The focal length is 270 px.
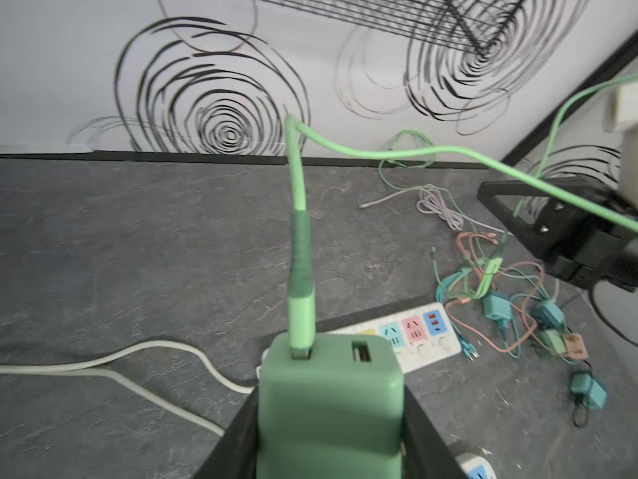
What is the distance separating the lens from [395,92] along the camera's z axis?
52.2cm

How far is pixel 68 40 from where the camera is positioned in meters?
0.366

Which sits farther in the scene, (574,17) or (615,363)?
(615,363)

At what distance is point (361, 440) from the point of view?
0.071 meters

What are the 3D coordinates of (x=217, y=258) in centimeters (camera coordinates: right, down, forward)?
(-15.5, 2.7, 41.8)

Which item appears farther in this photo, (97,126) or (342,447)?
(97,126)

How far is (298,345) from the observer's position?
7.5 cm

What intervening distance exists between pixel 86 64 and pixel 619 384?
1.040 metres

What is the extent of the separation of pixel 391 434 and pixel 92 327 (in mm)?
403

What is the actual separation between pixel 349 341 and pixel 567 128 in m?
0.878

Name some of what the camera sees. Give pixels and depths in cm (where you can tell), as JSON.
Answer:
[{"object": "green cable", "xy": [447, 151]}, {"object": "plug", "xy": [329, 394], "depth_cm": 7.0}]

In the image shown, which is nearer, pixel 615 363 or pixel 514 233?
pixel 514 233

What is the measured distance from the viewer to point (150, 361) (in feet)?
1.101

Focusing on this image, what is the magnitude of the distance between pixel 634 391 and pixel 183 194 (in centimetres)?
91.4

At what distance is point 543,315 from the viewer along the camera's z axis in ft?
1.635

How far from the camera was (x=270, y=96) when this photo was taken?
48.0 centimetres

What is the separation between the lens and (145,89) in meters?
0.431

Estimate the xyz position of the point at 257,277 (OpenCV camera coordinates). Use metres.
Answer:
(-0.094, 0.056, 0.418)
